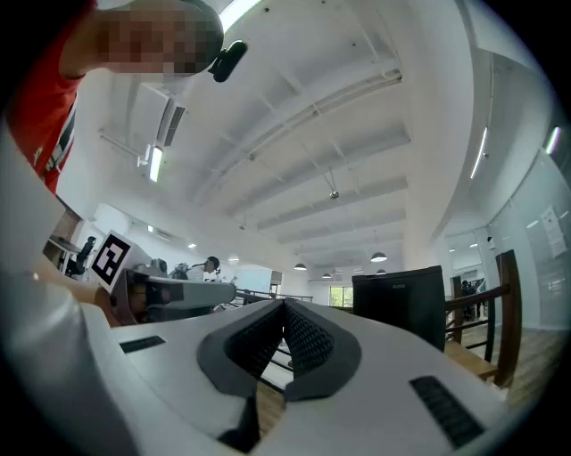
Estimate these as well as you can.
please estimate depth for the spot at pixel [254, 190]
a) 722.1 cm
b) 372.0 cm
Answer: b) 372.0 cm
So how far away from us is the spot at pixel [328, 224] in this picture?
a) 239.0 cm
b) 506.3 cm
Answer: b) 506.3 cm
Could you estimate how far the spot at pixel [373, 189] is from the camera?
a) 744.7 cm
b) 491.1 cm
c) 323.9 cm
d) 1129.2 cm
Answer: c) 323.9 cm
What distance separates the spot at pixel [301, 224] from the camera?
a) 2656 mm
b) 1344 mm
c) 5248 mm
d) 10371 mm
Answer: c) 5248 mm
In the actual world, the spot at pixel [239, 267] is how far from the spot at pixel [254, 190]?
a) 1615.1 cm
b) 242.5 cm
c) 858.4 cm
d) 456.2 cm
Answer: d) 456.2 cm
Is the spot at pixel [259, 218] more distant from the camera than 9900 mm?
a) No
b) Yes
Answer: a) No
